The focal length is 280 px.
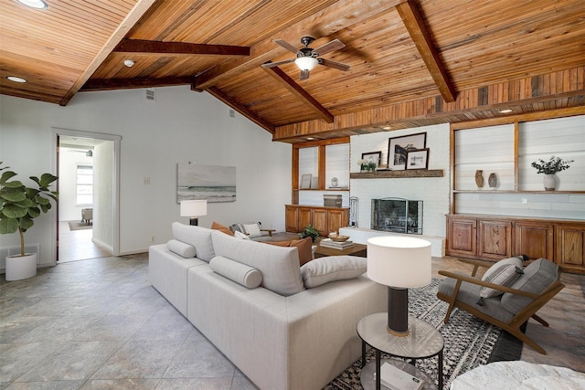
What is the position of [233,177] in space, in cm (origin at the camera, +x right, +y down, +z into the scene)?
(-153, -45, 727)

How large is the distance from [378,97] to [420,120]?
0.92m

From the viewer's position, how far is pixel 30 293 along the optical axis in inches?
136

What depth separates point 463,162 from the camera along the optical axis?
5691 millimetres

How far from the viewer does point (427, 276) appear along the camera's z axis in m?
1.62

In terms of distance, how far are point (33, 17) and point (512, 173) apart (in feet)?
22.8

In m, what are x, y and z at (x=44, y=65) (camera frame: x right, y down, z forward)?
(-2.92, -1.53, 3.30)

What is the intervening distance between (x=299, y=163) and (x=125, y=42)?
5624mm

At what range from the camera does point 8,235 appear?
14.2ft

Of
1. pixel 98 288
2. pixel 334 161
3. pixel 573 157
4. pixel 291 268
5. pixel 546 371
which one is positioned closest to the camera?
pixel 546 371

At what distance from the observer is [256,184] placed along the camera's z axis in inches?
310

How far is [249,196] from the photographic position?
773cm

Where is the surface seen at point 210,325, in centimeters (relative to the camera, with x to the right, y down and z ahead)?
(-67, 107, 229)

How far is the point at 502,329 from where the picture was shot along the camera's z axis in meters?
2.60

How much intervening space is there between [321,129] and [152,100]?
3743 mm

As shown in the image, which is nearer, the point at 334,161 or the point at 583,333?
the point at 583,333

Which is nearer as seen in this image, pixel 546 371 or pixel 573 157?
pixel 546 371

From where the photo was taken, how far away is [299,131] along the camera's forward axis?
24.1 ft

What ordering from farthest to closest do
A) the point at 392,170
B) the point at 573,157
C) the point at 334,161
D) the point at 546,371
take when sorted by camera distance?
1. the point at 334,161
2. the point at 392,170
3. the point at 573,157
4. the point at 546,371

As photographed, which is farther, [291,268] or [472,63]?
[472,63]

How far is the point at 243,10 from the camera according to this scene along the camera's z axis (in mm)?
3480

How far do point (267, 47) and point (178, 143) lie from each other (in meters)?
3.11

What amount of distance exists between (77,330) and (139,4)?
9.45ft
